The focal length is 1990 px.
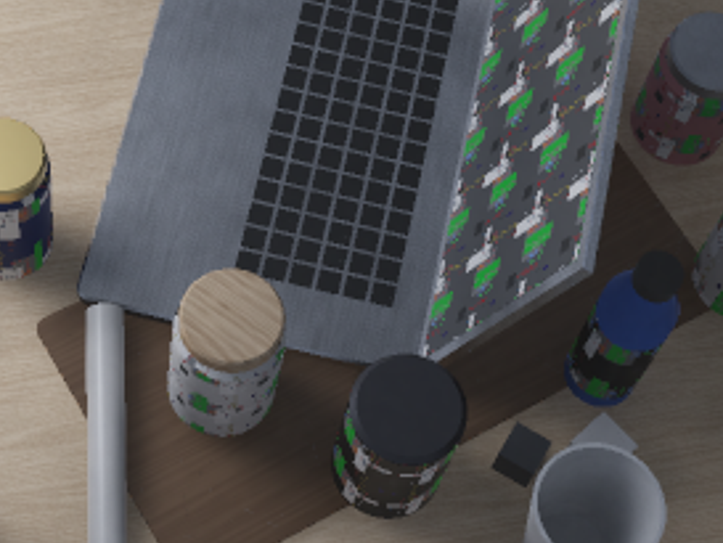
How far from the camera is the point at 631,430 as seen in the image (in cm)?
135.9

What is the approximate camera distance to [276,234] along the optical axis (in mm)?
1372

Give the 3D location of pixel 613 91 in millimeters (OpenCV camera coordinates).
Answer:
(153, -109, 1213)

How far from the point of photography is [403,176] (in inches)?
55.30

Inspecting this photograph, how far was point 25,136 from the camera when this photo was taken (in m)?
1.257

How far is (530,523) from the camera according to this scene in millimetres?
1242

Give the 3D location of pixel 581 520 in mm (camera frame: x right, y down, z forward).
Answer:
(146, 165, 1321)

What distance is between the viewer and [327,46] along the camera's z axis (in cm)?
144.3

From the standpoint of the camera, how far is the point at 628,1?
124.3 centimetres

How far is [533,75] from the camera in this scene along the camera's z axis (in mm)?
1342

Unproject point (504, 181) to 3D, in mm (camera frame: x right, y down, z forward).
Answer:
(95, -60, 1319)

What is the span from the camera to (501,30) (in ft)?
4.701
